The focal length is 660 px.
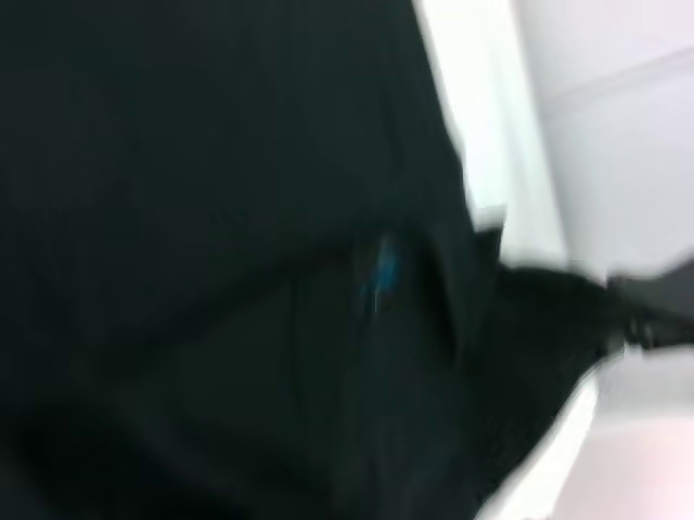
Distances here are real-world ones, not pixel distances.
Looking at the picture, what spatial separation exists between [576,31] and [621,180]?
190mm

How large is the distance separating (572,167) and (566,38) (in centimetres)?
15.8

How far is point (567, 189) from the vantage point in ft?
2.795

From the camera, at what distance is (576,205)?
0.851 meters

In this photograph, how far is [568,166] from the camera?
846 mm

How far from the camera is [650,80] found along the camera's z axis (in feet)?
2.569

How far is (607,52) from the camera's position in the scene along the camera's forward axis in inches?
31.46

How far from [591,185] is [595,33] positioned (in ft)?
0.601

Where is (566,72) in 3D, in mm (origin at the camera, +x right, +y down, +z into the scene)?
(281, -238, 825)

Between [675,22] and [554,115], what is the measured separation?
0.163 m

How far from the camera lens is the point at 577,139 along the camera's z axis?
32.85 inches

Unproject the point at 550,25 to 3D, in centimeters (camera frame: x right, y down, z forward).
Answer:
(26.1, -29.6, 82.6)

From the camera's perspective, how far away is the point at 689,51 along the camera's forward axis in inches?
29.83

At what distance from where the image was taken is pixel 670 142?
2.574ft
